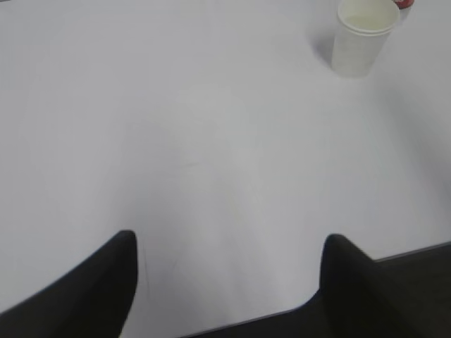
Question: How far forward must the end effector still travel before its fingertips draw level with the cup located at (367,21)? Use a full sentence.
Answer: Along the gripper's pointing direction, the cup located at (367,21) lies ahead of the fingertips by 341mm.

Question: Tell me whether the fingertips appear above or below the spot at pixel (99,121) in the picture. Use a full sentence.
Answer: In the picture, the fingertips are below the spot at pixel (99,121).

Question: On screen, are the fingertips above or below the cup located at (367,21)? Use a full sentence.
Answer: The fingertips appear below the cup located at (367,21) in the shot.

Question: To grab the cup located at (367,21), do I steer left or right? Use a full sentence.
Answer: The lateral correction needed for the cup located at (367,21) is to the right.

